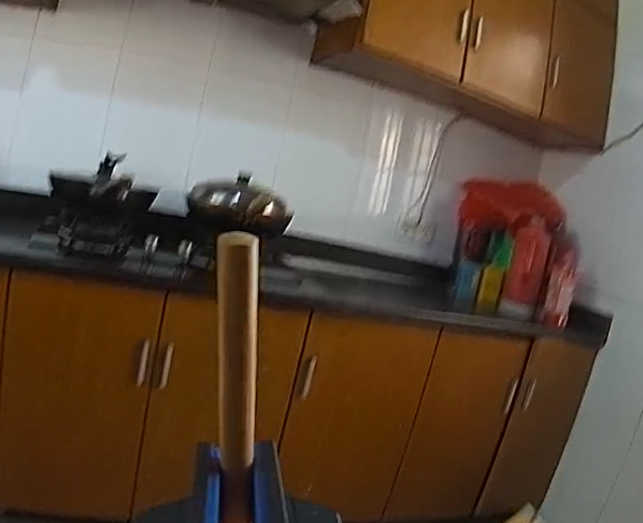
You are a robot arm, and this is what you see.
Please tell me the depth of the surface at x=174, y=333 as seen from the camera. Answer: It's about 1.36 meters away.
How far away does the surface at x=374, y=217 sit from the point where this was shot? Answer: Depth: 2.15 meters.
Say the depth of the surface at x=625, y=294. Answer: Approximately 1.90 meters.
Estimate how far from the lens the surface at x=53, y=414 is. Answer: It's 1.27 meters away.
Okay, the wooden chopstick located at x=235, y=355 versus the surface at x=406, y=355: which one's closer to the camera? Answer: The wooden chopstick located at x=235, y=355 is nearer.
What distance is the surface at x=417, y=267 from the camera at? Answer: It's 2.23 meters away.
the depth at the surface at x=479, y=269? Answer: About 2.13 meters.
